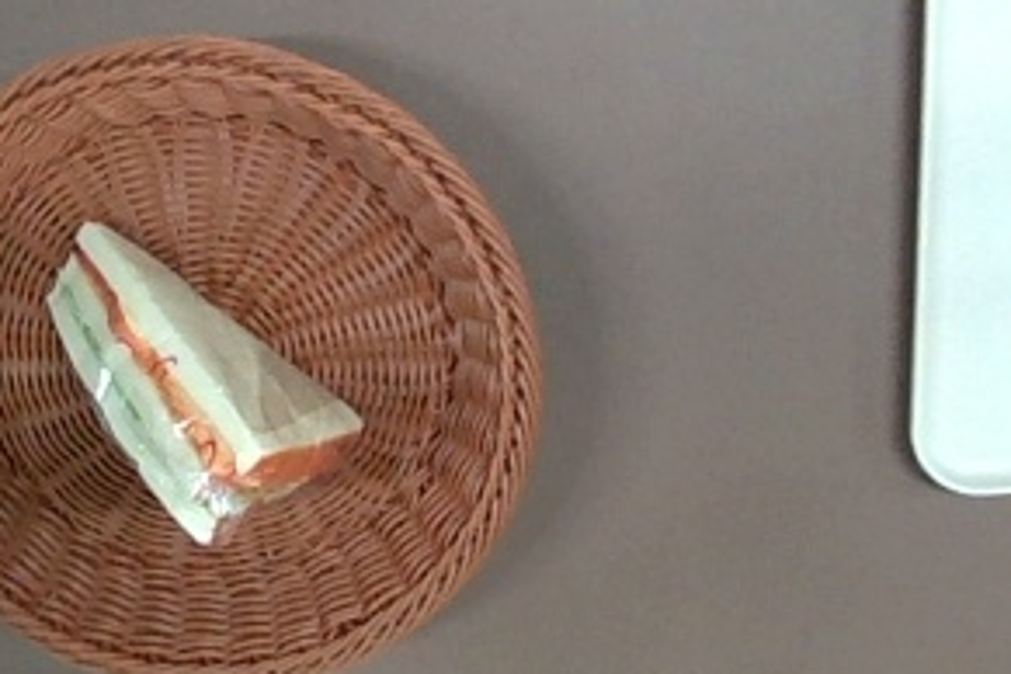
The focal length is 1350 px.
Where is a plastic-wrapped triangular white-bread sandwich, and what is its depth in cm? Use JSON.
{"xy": [220, 425], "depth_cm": 51.3}
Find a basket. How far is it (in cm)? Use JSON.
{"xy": [307, 206], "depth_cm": 59.5}
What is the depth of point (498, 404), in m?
0.582
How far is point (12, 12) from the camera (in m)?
0.591
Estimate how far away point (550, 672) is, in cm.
66.9
